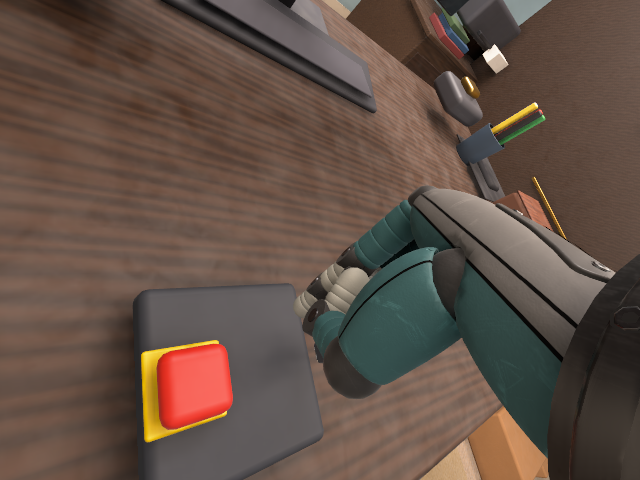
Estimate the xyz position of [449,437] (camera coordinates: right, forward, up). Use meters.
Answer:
(0.178, 0.435, -0.272)

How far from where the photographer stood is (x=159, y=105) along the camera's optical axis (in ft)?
1.101

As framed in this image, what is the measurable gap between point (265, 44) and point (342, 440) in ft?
1.780

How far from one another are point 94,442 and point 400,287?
0.238 meters

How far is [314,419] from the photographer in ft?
0.877

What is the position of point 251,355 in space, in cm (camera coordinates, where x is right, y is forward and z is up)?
(-5.5, 25.3, -9.2)

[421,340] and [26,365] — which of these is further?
[26,365]

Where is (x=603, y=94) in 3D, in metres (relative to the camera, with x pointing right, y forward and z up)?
(1.431, 1.597, 0.734)

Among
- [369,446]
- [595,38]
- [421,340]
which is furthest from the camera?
[595,38]

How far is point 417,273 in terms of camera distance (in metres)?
0.076

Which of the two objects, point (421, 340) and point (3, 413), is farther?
point (3, 413)

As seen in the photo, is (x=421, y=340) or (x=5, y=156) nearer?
(x=421, y=340)

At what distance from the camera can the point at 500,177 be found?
192.4 centimetres

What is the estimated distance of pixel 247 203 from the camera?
362 mm

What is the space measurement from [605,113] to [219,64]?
6.534 ft

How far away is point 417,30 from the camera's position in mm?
1717

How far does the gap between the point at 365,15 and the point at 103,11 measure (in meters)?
2.103

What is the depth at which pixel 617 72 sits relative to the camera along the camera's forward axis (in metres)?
1.563

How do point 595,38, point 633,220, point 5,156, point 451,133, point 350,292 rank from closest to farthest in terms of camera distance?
point 350,292 → point 5,156 → point 451,133 → point 633,220 → point 595,38

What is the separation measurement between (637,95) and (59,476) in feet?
7.480

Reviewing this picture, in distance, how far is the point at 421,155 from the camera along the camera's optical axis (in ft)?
2.588

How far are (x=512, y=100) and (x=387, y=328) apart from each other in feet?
7.595

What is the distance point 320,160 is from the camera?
1.613 ft
